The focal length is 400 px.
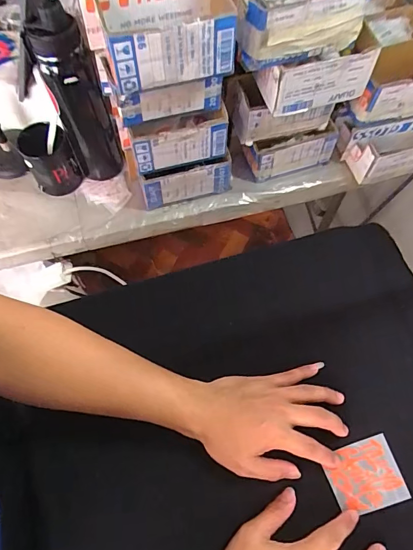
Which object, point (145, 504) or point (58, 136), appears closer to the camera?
point (145, 504)

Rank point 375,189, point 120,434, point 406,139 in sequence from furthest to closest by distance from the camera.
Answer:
point 375,189
point 406,139
point 120,434

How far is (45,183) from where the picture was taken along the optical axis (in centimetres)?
74.4

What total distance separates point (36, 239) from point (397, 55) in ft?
2.285

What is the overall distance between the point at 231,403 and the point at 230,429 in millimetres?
27

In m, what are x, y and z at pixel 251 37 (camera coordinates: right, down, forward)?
(0.056, -0.292, 0.517)

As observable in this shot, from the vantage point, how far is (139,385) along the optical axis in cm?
38.0

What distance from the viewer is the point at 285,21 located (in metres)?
0.504

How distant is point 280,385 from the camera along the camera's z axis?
43.6 centimetres

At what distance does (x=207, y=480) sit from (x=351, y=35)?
590 mm

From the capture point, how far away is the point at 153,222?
732 millimetres

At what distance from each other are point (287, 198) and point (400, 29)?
1.137 ft

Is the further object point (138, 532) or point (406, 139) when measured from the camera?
point (406, 139)

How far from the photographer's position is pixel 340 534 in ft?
1.192

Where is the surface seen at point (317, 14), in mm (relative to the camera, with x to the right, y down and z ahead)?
(135, -315, 511)

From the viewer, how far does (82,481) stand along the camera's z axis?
1.358 ft

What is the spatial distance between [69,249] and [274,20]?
1.558ft

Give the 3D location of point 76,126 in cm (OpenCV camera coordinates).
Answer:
(-21.6, -24.3, 68.3)

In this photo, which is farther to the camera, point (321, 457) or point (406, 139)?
point (406, 139)

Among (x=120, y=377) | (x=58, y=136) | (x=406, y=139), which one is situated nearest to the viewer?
(x=120, y=377)

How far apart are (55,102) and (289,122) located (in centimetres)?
37.4

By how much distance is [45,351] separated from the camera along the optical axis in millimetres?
342

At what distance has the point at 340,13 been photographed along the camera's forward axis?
0.523 m
